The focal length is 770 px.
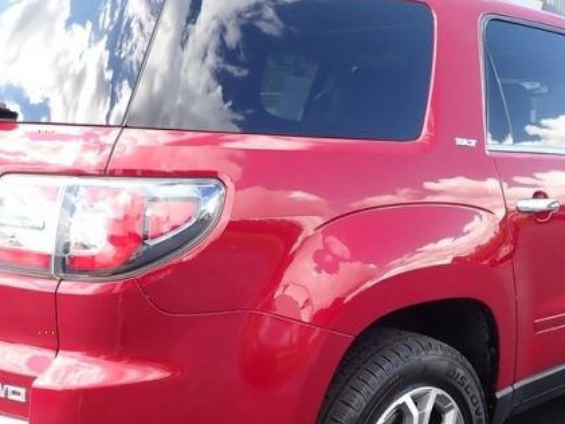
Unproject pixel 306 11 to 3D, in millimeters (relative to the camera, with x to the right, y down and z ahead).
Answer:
(66, -539, 2109)

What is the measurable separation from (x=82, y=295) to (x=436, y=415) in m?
1.19

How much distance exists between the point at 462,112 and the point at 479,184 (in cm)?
23

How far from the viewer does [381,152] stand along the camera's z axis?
2.10 m

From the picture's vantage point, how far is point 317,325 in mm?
1844

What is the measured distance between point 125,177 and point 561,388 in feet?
6.62

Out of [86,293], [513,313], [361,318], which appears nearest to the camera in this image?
[86,293]

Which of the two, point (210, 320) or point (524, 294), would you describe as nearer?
point (210, 320)

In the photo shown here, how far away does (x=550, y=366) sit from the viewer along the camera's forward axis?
9.16ft

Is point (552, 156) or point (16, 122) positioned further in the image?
point (552, 156)

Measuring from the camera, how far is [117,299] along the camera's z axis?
161 cm

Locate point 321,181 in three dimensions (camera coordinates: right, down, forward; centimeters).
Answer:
(10, -7, 192)

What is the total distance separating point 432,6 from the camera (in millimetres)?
2442

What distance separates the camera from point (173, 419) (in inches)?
66.0

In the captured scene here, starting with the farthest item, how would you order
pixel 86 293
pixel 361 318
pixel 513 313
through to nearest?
pixel 513 313 → pixel 361 318 → pixel 86 293

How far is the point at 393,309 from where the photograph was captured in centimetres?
207

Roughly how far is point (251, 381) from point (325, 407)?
0.93ft

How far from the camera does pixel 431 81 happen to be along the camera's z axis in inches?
92.5

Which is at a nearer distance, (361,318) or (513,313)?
(361,318)

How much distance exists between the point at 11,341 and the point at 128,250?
1.16 feet

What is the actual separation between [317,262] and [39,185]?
0.66 m

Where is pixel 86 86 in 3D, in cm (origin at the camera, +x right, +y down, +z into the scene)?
(-46, -29, 183)

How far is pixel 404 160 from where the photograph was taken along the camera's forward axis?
215cm
